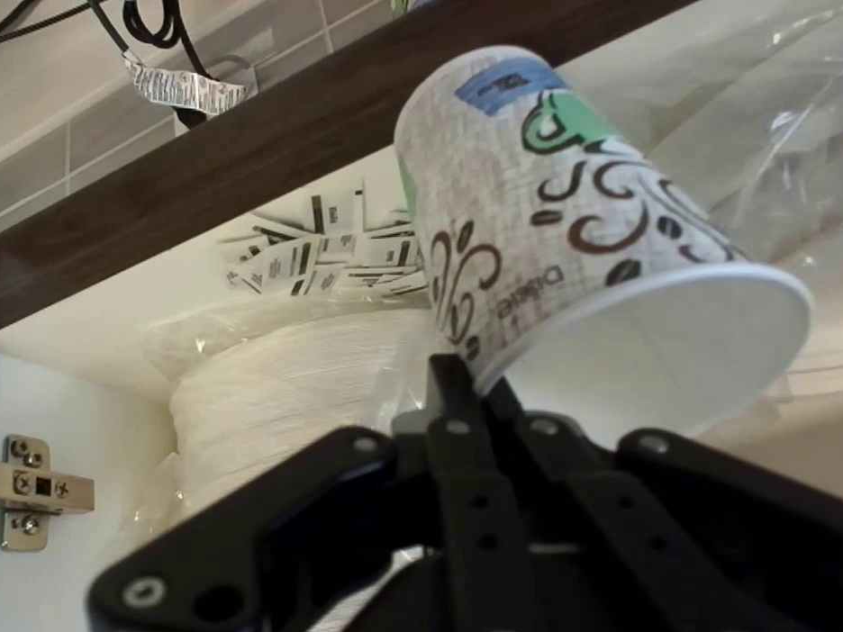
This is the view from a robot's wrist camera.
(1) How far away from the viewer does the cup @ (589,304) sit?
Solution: around 13.1 centimeters
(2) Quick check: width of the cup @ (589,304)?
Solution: around 6.4 centimeters
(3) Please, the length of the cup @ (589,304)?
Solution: around 12.6 centimeters
